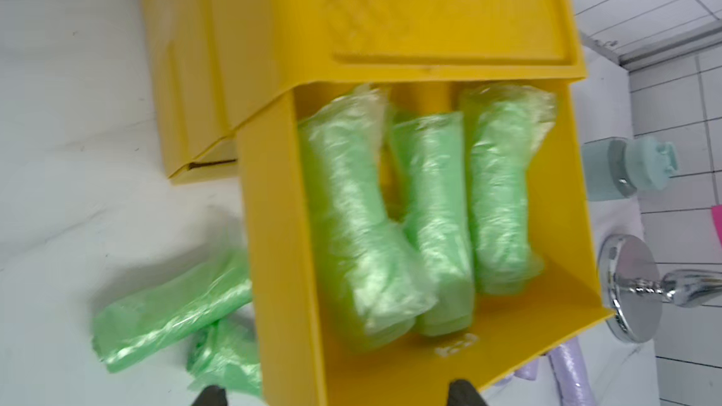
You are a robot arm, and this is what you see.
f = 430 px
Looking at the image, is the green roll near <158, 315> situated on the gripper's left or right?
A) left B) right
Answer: A
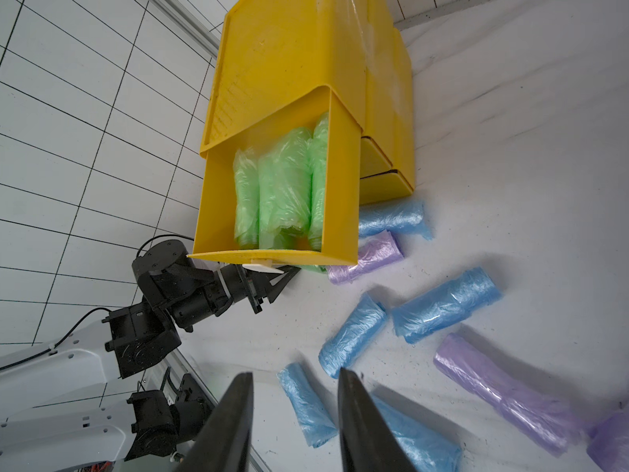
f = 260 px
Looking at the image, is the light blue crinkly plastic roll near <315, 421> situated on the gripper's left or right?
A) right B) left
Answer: A
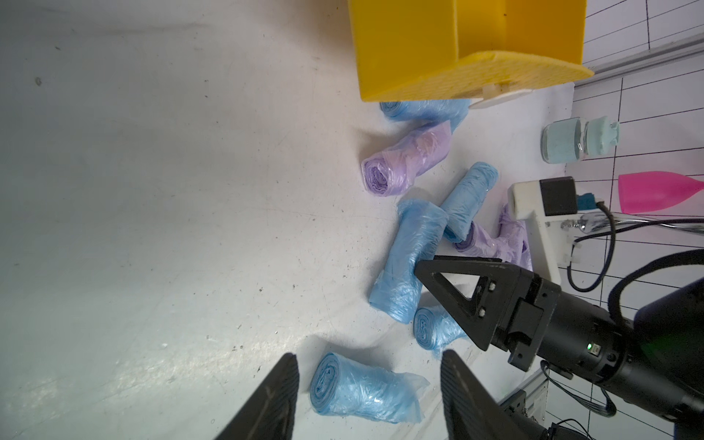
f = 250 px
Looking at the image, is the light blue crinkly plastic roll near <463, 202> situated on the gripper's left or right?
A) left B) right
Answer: B
